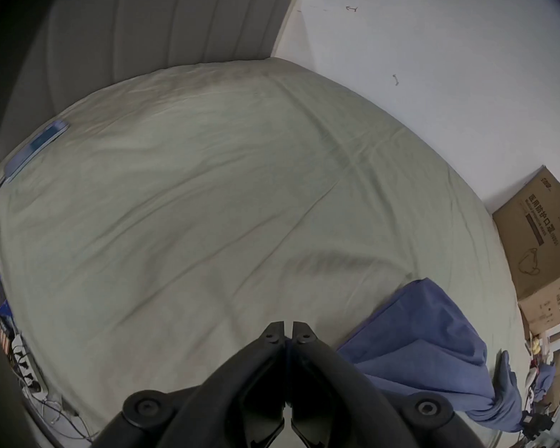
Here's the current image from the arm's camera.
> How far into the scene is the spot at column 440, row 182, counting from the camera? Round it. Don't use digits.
fifty centimetres
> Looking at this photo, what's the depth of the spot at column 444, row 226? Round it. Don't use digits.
thirty-four centimetres
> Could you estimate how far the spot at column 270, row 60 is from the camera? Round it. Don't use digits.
seventy-one centimetres
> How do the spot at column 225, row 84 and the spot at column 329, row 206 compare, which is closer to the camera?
the spot at column 329, row 206
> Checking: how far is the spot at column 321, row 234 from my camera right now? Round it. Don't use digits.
twenty-one centimetres
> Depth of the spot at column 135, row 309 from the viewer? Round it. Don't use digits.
twelve centimetres
